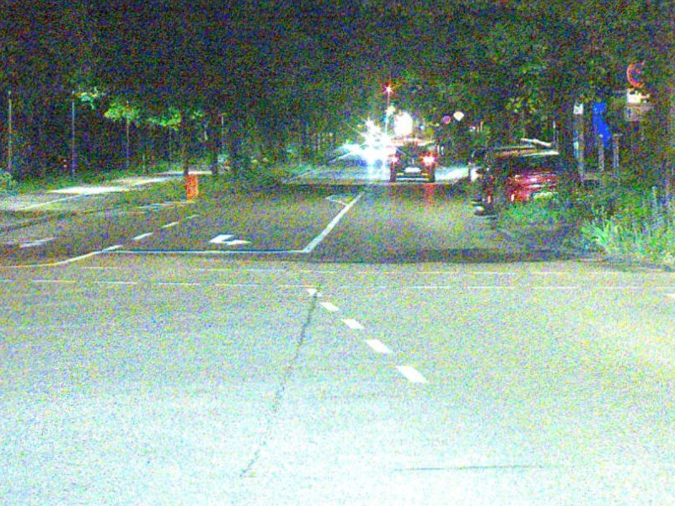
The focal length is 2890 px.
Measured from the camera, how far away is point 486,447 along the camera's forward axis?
14.7 m

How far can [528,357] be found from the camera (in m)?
21.7

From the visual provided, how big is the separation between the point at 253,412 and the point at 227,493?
415 centimetres

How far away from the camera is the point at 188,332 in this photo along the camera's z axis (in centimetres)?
2381

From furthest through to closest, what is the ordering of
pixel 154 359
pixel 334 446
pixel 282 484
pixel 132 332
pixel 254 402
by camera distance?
pixel 132 332, pixel 154 359, pixel 254 402, pixel 334 446, pixel 282 484

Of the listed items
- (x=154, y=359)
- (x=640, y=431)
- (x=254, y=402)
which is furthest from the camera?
(x=154, y=359)

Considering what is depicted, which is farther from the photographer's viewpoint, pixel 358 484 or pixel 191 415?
pixel 191 415

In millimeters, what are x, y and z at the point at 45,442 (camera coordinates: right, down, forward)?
(-1499, 969, 14876)

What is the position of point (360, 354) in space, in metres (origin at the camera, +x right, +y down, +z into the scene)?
(0.17, 0.76, 21.79)

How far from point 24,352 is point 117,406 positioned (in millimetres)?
4709

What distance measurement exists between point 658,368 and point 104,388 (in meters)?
4.32

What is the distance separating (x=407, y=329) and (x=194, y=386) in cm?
654

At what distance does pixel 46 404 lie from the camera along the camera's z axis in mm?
16886

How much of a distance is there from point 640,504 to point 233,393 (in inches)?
224

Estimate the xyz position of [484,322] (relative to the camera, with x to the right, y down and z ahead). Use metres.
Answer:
(1.32, 0.62, 26.18)

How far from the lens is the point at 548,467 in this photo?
13.8 metres

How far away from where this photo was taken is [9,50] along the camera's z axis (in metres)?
66.7

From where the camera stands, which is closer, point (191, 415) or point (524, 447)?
point (524, 447)

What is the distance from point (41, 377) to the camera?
18967 mm

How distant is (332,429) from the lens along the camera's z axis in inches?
612

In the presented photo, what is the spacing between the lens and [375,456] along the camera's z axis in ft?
46.3

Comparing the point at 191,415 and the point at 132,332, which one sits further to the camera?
the point at 132,332

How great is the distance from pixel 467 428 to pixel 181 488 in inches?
132
